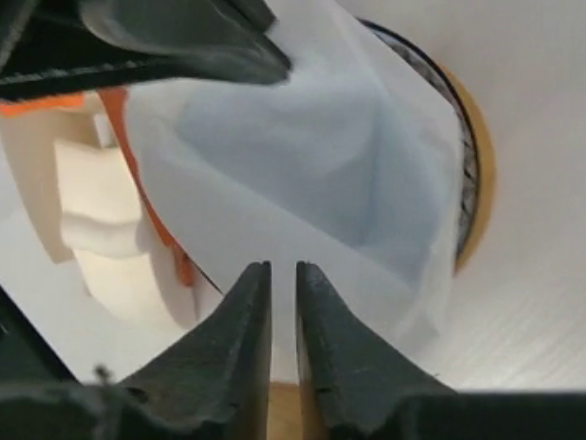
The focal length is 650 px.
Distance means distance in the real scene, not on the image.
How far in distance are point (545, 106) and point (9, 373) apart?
411 millimetres

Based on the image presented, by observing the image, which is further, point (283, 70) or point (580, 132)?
point (580, 132)

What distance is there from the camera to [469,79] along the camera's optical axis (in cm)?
39.3

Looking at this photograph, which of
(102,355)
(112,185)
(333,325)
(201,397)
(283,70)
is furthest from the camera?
(102,355)

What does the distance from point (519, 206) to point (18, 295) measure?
35.2 centimetres

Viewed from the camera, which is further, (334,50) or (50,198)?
(50,198)

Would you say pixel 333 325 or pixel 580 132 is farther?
pixel 580 132

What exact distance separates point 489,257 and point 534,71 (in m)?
0.12

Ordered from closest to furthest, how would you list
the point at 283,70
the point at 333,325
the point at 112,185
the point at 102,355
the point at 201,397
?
the point at 201,397, the point at 333,325, the point at 283,70, the point at 112,185, the point at 102,355

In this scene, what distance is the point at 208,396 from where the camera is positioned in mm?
75

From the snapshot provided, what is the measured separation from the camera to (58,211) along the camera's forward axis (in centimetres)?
34.3

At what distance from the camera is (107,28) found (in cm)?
9.7

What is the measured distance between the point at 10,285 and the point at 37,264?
0.091 ft

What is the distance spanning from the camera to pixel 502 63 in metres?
0.39

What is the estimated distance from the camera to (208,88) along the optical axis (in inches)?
7.42

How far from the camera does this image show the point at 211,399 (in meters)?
0.07

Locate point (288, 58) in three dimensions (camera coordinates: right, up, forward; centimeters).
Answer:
(-0.1, 4.4, 17.4)

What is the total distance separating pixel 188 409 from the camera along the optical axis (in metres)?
0.07

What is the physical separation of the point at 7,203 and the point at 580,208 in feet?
1.28

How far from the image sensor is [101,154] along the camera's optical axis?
1.072 ft

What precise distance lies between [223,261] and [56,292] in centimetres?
31.9

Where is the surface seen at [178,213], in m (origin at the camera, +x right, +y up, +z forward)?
(-0.033, 0.002, 0.185)

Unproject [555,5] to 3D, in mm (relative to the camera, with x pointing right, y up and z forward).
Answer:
(157, 128, 381)
